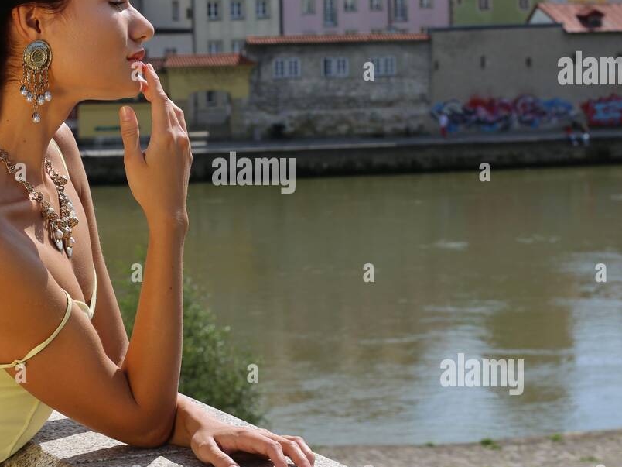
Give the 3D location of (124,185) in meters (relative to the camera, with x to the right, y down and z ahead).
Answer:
(-4.38, -1.13, 34.47)

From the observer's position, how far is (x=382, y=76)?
40.1 m

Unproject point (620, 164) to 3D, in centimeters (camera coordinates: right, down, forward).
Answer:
(783, -175, 3759)

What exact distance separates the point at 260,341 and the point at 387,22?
2918 cm

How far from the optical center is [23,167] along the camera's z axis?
216 cm

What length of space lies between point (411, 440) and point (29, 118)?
9.41 meters

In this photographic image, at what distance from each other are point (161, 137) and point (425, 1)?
4278cm

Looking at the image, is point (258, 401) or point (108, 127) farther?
point (108, 127)

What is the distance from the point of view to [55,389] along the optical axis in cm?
204

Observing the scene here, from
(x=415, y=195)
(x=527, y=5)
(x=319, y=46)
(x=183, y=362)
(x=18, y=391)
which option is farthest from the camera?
(x=527, y=5)

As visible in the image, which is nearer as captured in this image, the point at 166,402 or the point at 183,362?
the point at 166,402

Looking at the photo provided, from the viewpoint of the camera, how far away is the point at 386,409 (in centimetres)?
1274

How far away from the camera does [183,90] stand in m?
37.9

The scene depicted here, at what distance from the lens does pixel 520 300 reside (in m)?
18.9

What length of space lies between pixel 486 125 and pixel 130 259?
22393 millimetres

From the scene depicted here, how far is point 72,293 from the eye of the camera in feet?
7.10

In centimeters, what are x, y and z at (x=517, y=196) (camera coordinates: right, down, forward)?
(435, -78, 3111)

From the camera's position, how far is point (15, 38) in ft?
6.97

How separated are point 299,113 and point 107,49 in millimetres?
37689

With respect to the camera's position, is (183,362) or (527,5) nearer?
(183,362)

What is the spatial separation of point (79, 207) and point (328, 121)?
3791cm

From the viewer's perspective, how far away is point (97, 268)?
2460mm

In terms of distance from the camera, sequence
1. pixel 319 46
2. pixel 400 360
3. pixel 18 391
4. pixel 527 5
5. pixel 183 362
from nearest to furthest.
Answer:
1. pixel 18 391
2. pixel 183 362
3. pixel 400 360
4. pixel 319 46
5. pixel 527 5
